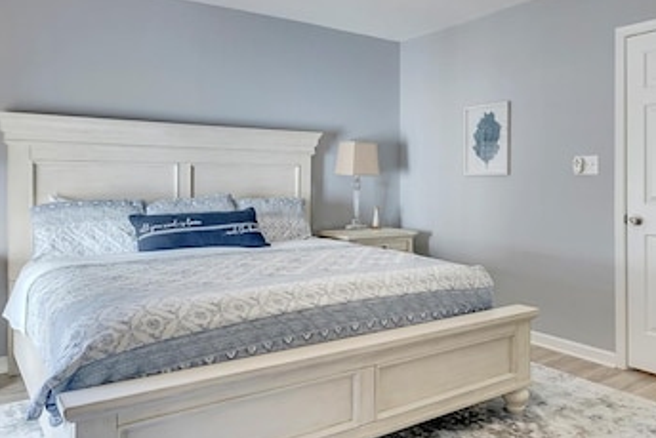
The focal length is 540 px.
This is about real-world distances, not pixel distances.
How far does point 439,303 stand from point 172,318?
45.6 inches

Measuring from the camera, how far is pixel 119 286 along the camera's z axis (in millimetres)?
2204

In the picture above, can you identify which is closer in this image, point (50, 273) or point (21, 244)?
point (50, 273)

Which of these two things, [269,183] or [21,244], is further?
[269,183]

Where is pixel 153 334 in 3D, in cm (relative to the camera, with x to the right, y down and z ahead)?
(-56, 37, 183)

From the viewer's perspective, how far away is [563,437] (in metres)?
2.37

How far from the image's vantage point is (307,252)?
3077 mm

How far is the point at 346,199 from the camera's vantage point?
4710 mm

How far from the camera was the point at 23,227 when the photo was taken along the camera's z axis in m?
3.42

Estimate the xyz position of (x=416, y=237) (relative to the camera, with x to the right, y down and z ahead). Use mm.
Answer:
(808, 155, 4757)

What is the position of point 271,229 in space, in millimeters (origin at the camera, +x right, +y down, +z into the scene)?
(-373, 64, 3760)

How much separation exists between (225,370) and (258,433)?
0.27 meters

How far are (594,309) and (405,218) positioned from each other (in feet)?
6.50

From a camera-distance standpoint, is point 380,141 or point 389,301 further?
point 380,141

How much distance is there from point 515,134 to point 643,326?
5.07 ft

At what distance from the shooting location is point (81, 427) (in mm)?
1608

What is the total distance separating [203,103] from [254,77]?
1.54 ft

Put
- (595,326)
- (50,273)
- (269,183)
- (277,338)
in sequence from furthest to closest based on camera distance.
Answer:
(269,183) → (595,326) → (50,273) → (277,338)

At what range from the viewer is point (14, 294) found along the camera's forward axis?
3.07 metres

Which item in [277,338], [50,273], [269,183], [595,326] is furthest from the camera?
[269,183]

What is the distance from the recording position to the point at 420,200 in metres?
4.78

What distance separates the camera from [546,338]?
368 cm
